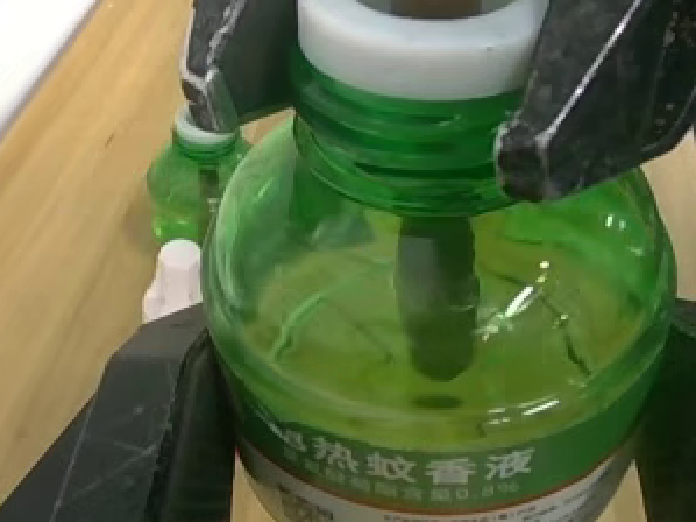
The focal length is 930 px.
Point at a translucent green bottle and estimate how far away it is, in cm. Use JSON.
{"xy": [441, 343], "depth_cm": 6.9}
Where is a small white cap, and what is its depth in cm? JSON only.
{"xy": [380, 52], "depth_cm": 6.0}
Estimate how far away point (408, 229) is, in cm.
7.0
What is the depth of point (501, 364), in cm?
7.0
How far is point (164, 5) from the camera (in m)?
0.47
